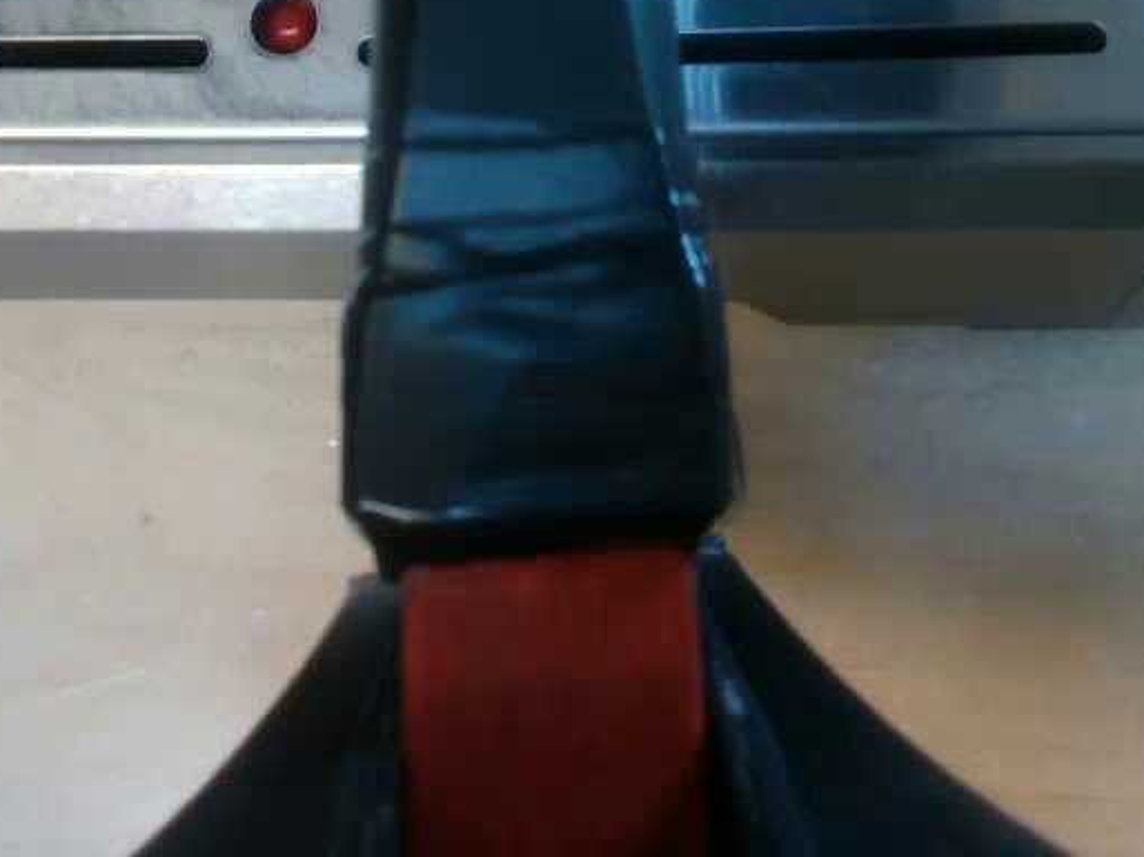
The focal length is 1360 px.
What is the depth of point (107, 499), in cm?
26.7
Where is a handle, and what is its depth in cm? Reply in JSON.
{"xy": [535, 123], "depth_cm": 9.6}
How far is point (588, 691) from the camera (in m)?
0.09
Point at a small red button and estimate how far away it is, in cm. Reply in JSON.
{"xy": [281, 16], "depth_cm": 22.0}
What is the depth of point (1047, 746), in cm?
25.0
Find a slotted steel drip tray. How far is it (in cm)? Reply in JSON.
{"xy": [902, 34], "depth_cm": 21.2}
